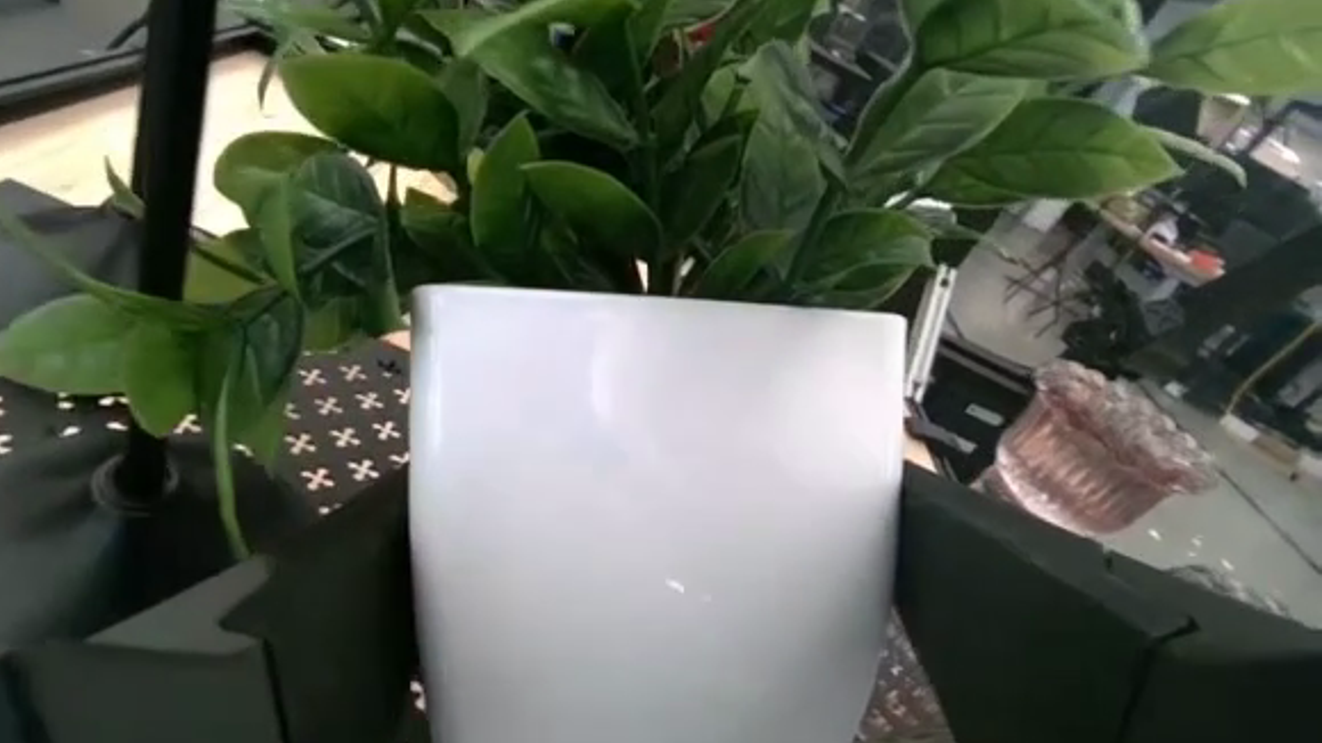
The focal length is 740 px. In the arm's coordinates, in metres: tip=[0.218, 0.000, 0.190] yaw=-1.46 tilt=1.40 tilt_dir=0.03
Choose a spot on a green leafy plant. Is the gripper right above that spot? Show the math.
Green leafy plant: at (641, 158)
Spot straight below the gripper: (666, 501)
Offset right in the image ≈ -0.024 m
Offset up in the image ≈ 0.007 m
Image right, in the arm's axes = (cos(yaw), sin(yaw)) = (cos(-1.46), sin(-1.46)) = (0.111, -0.994)
Image up, in the arm's axes = (-sin(yaw), cos(yaw)) = (0.994, 0.111)
Move = offset right * image right + offset up * image up = -0.024 * (0.111, -0.994) + 0.007 * (0.994, 0.111) = (0.004, 0.025) m
New position = tip + move = (0.218, 0.000) + (0.004, 0.025) = (0.222, 0.025) m
Length of the move = sqrt(0.004^2 + 0.025^2) = 0.025 m
Lined up (within 0.02 m)? 0.025 >= 0.02, so no
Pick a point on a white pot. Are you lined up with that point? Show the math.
White pot: at (655, 436)
Spot straight below the gripper: (666, 501)
Offset right in the image ≈ -0.014 m
Offset up in the image ≈ -0.022 m (measured parallel to the ground, though from here the point appears above the landing spot)
Image right, in the arm's axes = (cos(yaw), sin(yaw)) = (cos(-1.46), sin(-1.46)) = (0.111, -0.994)
Image up, in the arm's axes = (-sin(yaw), cos(yaw)) = (0.994, 0.111)
Move = offset right * image right + offset up * image up = -0.014 * (0.111, -0.994) + (-0.022) * (0.994, 0.111) = (-0.023, 0.011) m
New position = tip + move = (0.218, 0.000) + (-0.023, 0.011) = (0.195, 0.011) m
Length of the move = sqrt((-0.023)^2 + 0.011^2) = 0.025 m
Lined up (within 0.02 m)? 0.025 >= 0.02, so no
